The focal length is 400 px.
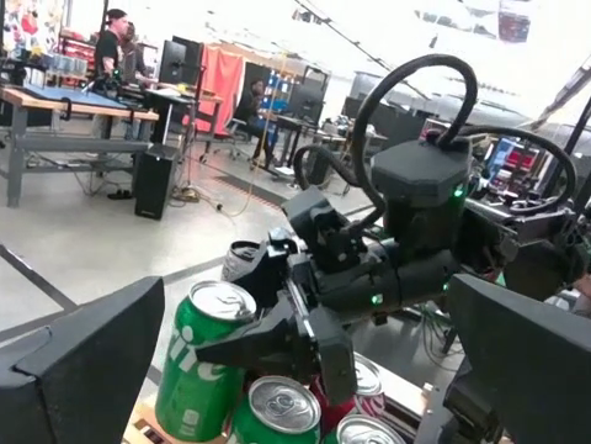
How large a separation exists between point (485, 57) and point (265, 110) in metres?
2.719

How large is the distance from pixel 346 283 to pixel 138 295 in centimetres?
22.6

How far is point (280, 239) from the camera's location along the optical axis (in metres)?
0.364

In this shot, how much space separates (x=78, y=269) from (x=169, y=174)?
4.244ft

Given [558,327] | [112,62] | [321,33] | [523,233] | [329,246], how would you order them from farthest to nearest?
1. [321,33]
2. [112,62]
3. [523,233]
4. [329,246]
5. [558,327]

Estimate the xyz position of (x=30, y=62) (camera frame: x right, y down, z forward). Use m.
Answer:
(-2.047, -1.232, 2.946)

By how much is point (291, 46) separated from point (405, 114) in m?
1.706

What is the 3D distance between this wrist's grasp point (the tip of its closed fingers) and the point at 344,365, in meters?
0.151

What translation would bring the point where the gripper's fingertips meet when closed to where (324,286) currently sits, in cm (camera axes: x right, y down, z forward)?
(1.7, 2.8, 18.8)

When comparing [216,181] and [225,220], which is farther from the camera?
[216,181]

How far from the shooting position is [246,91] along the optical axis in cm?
535.0

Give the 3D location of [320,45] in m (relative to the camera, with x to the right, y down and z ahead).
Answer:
(0.314, -2.239, 5.081)

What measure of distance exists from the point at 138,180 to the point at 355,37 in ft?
10.695

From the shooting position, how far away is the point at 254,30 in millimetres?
5099

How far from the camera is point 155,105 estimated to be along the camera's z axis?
3866 millimetres

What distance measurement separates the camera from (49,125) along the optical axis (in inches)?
134.64

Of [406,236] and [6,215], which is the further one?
[6,215]

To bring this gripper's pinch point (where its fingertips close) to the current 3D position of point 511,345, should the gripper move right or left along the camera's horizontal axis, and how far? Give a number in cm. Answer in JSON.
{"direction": "right", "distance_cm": 4.1}

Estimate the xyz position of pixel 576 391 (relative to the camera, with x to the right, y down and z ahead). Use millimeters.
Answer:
(48, 29, 70)

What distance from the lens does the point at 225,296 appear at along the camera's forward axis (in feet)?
1.028

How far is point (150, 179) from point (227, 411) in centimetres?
338.6

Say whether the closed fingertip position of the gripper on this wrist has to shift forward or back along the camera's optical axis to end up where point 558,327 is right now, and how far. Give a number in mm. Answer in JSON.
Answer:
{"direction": "back", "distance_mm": 35}

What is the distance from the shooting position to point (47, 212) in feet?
9.607

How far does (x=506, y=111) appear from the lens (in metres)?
4.904

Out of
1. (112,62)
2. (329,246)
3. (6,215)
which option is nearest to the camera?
(329,246)

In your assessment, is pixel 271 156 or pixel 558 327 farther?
pixel 271 156

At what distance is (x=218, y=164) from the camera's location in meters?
5.729
